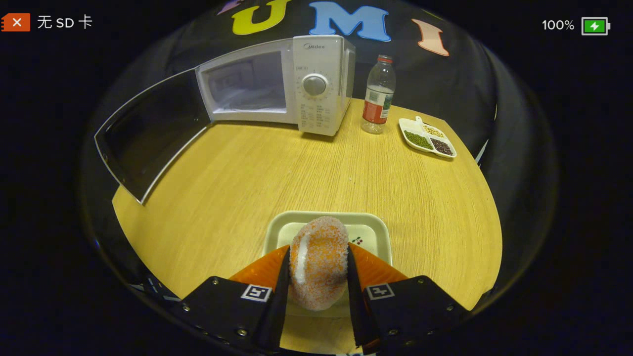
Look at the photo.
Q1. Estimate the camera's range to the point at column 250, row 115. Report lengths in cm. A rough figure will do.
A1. 35 centimeters

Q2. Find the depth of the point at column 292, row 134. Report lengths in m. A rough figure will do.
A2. 0.35 meters

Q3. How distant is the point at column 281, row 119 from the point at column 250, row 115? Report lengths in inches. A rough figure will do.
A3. 4 inches

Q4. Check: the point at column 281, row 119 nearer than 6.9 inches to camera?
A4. no

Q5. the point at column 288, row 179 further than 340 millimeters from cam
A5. no

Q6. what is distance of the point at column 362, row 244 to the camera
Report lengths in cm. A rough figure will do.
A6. 19 centimeters

